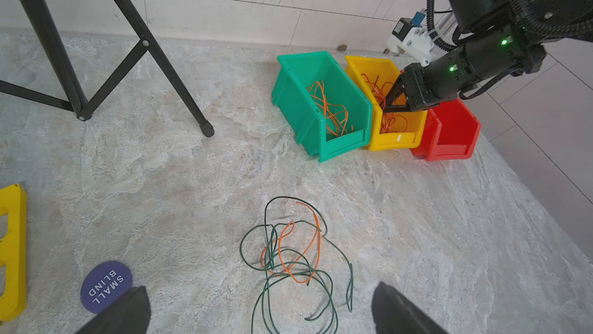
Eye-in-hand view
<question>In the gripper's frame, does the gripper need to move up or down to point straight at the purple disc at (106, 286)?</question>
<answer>Down.</answer>
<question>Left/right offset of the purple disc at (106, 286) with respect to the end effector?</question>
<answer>Left: 16.4 centimetres.</answer>
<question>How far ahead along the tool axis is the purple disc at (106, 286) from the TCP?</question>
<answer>10.7 centimetres.</answer>
